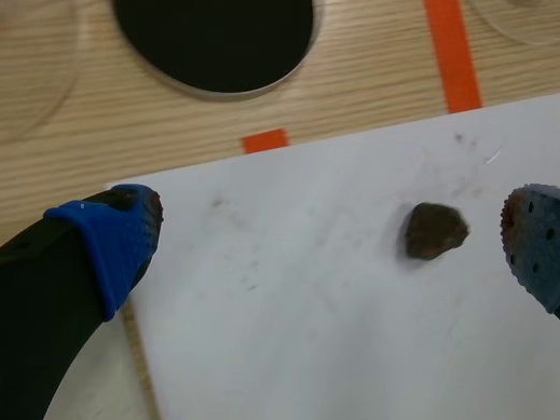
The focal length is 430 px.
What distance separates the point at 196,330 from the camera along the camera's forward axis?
0.18 meters

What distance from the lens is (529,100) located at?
21.3cm

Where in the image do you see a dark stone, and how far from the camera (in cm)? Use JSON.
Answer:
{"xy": [435, 231], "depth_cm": 18.2}

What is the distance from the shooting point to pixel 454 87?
20.5 cm

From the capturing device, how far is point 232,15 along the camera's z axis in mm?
183

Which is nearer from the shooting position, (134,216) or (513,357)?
(134,216)

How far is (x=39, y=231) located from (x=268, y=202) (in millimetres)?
110

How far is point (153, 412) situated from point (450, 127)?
18.3cm

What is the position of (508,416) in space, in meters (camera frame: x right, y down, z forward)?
(0.112, 0.101, 0.202)

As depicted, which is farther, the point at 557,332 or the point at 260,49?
the point at 557,332

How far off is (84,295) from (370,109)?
0.15 m

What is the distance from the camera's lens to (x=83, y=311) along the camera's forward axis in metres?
0.09

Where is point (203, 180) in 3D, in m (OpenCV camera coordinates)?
(-0.032, -0.012, 0.180)

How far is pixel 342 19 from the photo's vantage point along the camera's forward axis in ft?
0.64

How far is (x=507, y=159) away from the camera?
0.685 ft

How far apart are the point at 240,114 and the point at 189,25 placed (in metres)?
0.04

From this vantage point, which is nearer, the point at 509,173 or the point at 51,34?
the point at 51,34

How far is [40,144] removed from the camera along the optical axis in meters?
0.17

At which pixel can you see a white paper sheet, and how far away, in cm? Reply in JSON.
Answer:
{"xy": [379, 330], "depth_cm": 19.1}
